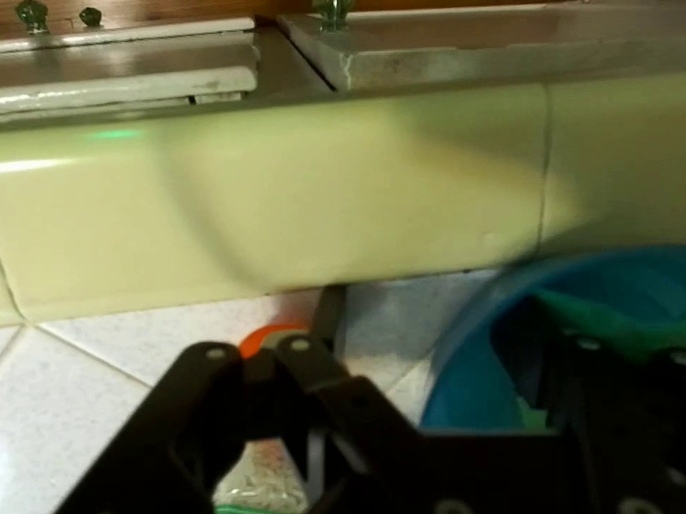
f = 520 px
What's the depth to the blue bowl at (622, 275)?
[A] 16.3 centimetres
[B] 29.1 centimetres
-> [A]
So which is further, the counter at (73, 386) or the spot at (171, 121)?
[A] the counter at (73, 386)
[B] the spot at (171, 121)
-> [A]
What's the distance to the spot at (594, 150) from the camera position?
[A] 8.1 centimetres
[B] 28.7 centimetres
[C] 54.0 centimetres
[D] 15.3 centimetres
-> [D]
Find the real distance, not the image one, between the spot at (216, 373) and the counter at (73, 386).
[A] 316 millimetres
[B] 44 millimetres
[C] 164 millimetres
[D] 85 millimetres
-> [D]
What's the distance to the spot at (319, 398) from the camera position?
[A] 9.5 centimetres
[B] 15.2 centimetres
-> [A]
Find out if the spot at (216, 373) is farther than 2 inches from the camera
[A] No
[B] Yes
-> [B]
